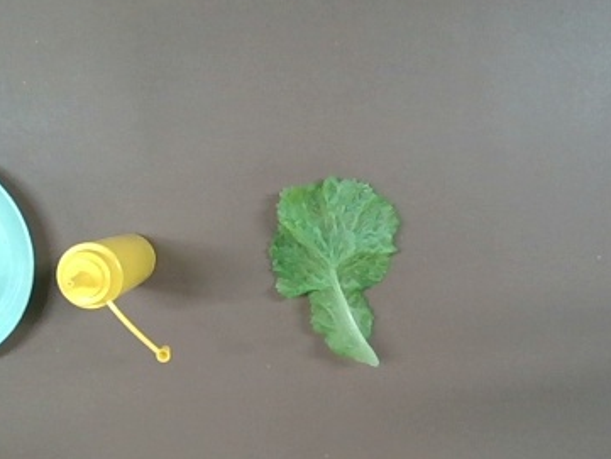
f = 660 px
Query: Work out how far the spot at pixel (232, 24) is from the camera's viewpoint. (Unit: centimeters)
Result: 59.1 centimetres
Query: Tell me the distance from the viewpoint to the spot at pixel (449, 151). (Unit: centimeters)
Result: 60.7 centimetres
Query: The spot at pixel (124, 334) from the spot at pixel (418, 16), distance in centimeters?
Result: 39.0 centimetres
Query: Give an estimate of the distance between the spot at pixel (232, 24) and the spot at pixel (449, 151). (Unit: centimeters)
Result: 22.2 centimetres
Query: Measured from the camera, is the spot at pixel (264, 43) farther than the spot at pixel (105, 251)? Return a boolean.
Result: true
Query: Determine whether the spot at pixel (185, 151) is located at a distance greater than 100 centimetres from the camera. Return a boolean.
Result: false
